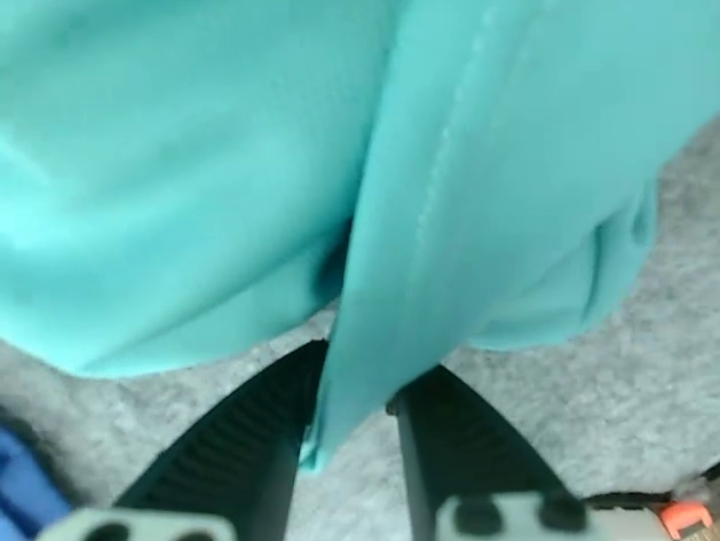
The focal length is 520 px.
<question>need distance point <345, 414> to point <205, 76>
A. 0.194 m
B. 0.123 m
C. 0.049 m
D. 0.078 m</question>
<answer>D. 0.078 m</answer>
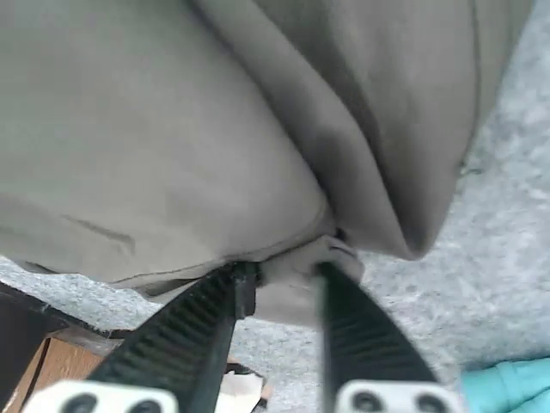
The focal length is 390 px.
<question>need distance point <451, 215> to point <355, 327>
A. 0.126 m
B. 0.066 m</question>
<answer>B. 0.066 m</answer>
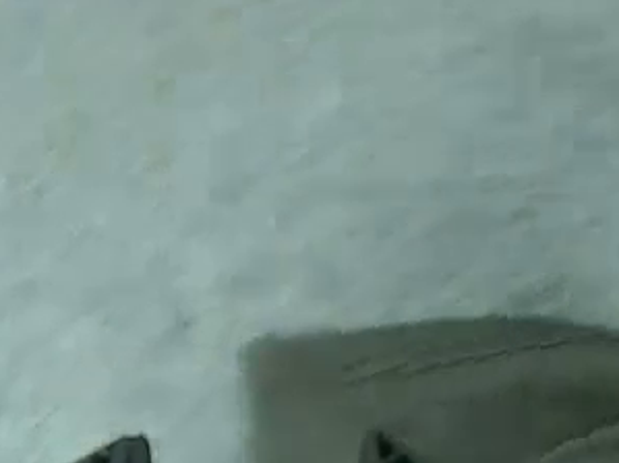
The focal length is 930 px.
<question>need distance point <230, 207> to the brown shirt near <539, 430>
A. 0.560 m
B. 0.289 m
C. 0.150 m
D. 0.077 m</question>
<answer>C. 0.150 m</answer>
